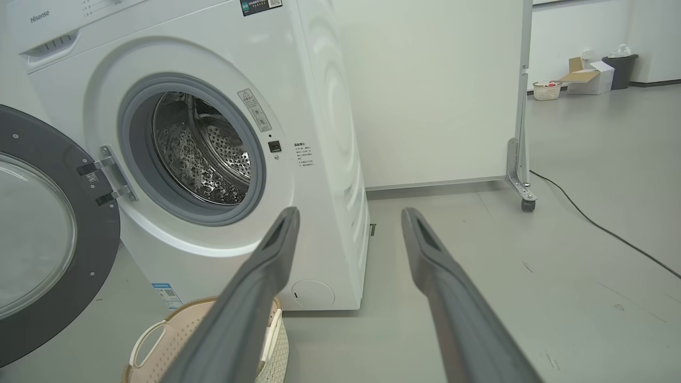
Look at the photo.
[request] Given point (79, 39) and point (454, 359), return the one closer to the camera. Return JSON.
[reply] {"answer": "point (454, 359)"}
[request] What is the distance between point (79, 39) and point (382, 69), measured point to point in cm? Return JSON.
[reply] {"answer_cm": 81.7}
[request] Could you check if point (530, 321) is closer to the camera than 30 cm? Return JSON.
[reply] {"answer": false}
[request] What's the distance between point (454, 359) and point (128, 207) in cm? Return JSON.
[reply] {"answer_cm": 77.3}
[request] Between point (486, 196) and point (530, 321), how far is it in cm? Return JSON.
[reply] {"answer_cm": 62.3}
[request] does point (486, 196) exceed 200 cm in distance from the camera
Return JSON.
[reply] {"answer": false}
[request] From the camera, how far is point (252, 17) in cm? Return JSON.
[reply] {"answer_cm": 39.2}
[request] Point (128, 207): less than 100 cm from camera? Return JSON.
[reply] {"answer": true}
